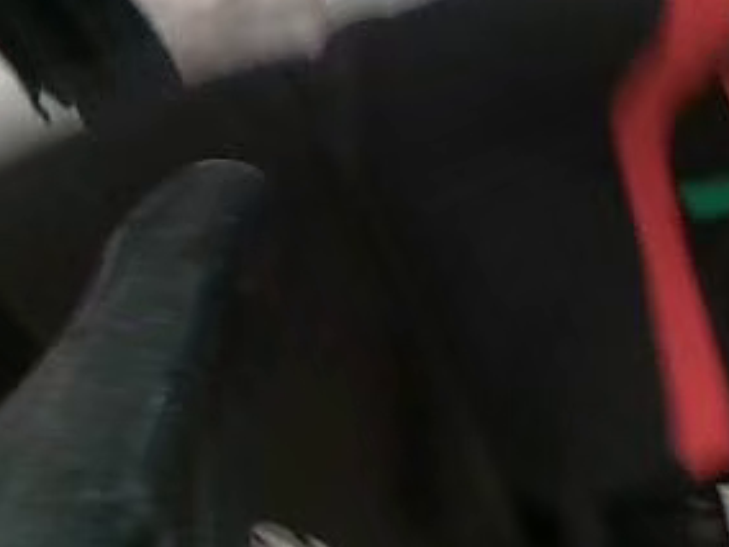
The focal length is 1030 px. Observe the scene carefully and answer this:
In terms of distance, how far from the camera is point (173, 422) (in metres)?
0.06

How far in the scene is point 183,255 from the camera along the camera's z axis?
0.08 meters

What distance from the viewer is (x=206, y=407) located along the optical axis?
67 mm

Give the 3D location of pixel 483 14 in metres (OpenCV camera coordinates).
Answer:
(0.019, -0.042, 0.164)

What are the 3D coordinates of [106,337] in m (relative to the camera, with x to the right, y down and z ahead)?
(-0.017, 0.004, 0.071)

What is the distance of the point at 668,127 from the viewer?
186mm

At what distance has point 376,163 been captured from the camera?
17.4 centimetres

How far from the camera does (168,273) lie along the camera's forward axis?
0.255 feet

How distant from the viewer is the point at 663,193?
0.606ft

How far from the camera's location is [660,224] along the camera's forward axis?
0.680 ft

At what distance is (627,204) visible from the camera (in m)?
0.18

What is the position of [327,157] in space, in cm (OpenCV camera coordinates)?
(-0.6, -2.0, 18.0)
